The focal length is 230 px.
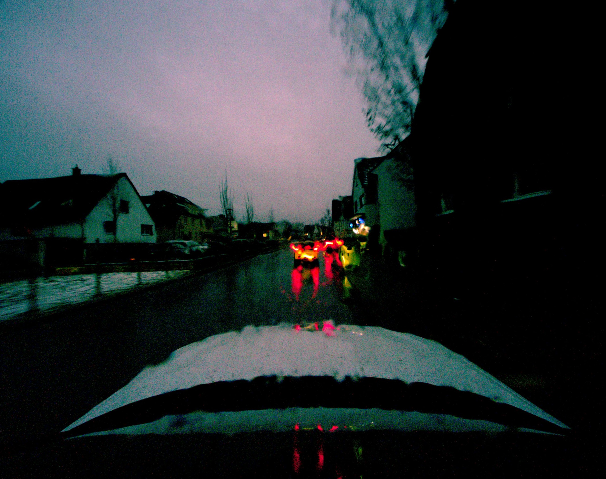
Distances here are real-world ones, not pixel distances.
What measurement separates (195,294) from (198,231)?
4289 centimetres

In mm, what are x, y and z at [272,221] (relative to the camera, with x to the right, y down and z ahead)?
(-5864, -2783, 38785)

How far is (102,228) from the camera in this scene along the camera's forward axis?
887 inches

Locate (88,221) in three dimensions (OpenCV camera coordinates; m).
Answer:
(-20.44, -1.54, 21.21)

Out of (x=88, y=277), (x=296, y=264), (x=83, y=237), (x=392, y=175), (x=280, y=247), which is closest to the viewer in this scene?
(x=392, y=175)

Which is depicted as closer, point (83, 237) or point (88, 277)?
point (88, 277)

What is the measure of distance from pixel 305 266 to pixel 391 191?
9312 millimetres

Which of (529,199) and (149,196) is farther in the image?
(149,196)

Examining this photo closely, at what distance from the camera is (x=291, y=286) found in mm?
7620

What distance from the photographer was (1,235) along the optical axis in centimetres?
2176

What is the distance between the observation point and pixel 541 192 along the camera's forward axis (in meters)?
5.87

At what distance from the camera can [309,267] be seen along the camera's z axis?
1422 centimetres

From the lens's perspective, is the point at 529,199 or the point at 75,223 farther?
the point at 75,223

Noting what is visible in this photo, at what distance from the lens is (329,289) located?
6.99m

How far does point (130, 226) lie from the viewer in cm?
2557

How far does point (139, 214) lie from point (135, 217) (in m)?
0.82

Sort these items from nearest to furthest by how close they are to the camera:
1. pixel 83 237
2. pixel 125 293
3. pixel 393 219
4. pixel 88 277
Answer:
pixel 125 293, pixel 88 277, pixel 393 219, pixel 83 237

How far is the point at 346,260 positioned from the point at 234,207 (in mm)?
11860

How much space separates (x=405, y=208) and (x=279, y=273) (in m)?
12.3

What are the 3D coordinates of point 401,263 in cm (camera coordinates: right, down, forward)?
(460, 121, 1109)

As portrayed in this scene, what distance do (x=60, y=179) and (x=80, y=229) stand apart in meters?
9.93

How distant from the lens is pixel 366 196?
23.3 m

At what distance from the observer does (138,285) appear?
25.7ft
